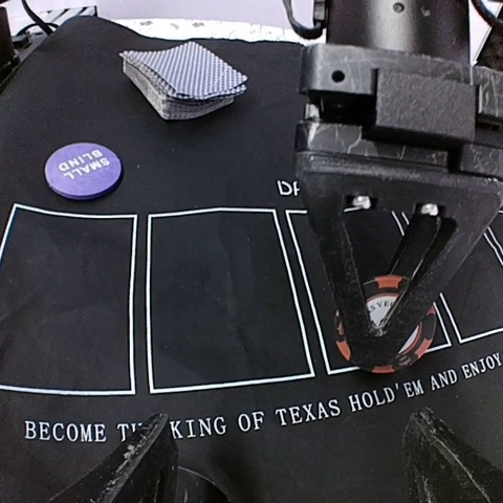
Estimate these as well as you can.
> how far to the purple disc at (x=82, y=172) from gripper tips in each direction
11.9 cm left / 5.1 cm up / 12.0 cm forward
